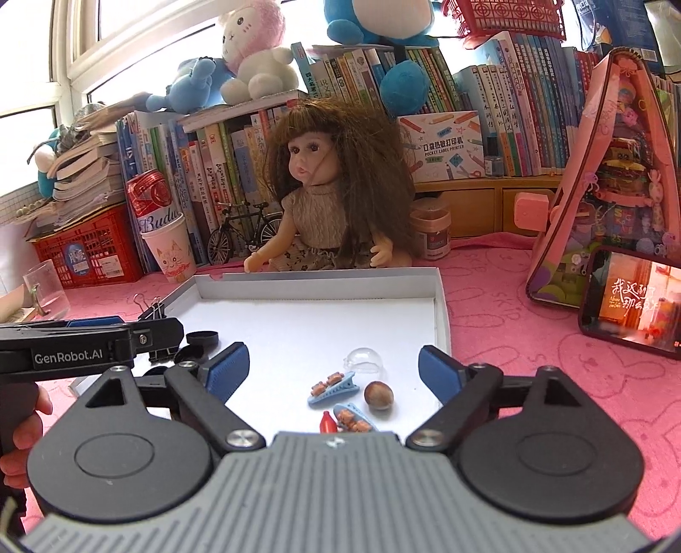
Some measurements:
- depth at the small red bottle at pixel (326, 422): 19.0 centimetres
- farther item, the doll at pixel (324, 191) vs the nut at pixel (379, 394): The doll
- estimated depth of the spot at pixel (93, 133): 49.2 centimetres
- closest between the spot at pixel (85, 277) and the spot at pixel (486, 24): The spot at pixel (486, 24)
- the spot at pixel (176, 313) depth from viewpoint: 34.8 centimetres
